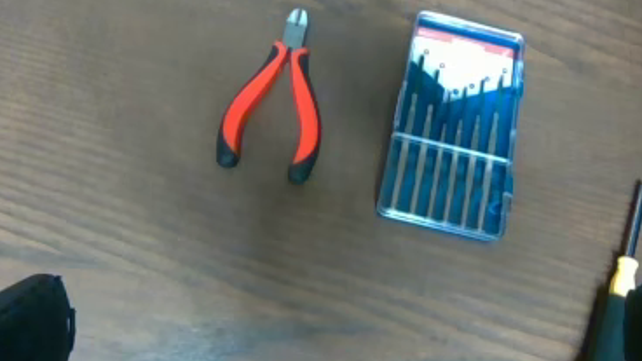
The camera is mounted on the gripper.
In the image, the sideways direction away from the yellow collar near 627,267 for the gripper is left.
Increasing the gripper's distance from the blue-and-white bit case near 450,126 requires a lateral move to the left.
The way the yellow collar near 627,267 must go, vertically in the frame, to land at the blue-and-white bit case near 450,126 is up.
